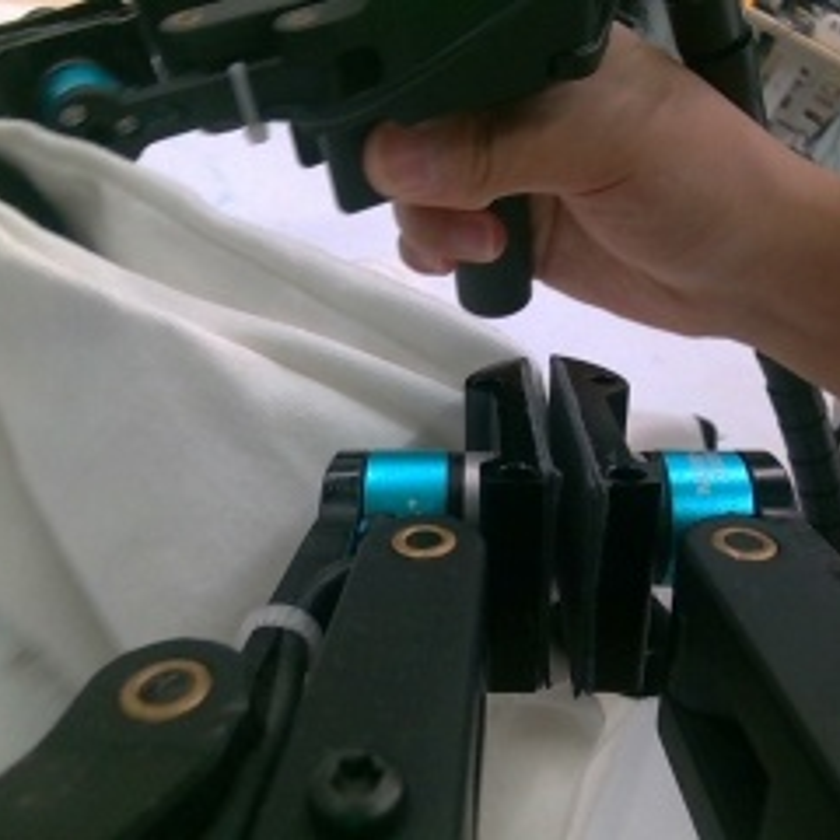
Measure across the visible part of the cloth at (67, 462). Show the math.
True size ≈ 8.0 cm
Edges: (1, 613), (186, 198)
Size in the image = √((186 − 1)² + (613 − 198)²) = 454 px
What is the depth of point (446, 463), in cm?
9.0
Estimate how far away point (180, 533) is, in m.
0.113
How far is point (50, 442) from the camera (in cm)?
11.5
